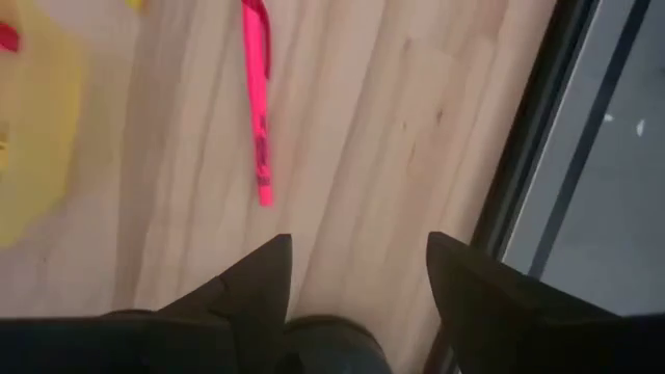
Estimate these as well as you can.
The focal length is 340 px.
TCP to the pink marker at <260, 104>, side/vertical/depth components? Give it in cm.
left: 5.6; up: 3.0; forward: 12.9
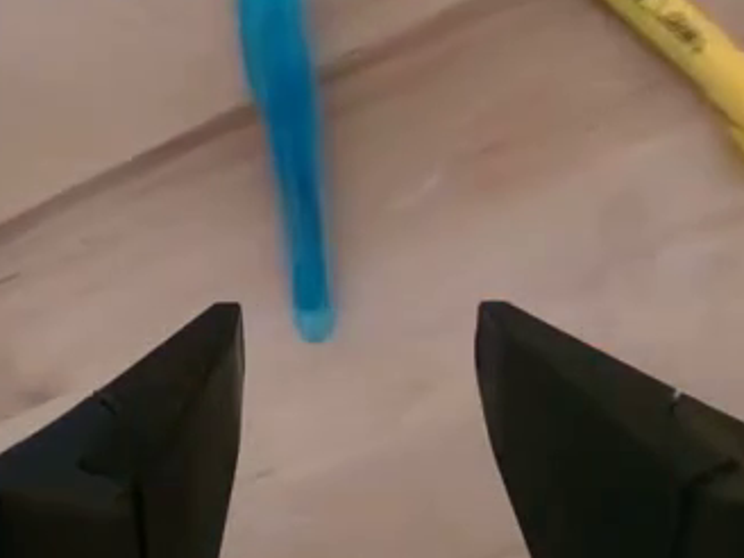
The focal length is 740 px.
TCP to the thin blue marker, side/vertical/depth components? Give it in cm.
left: 1.2; up: 1.1; forward: 5.7
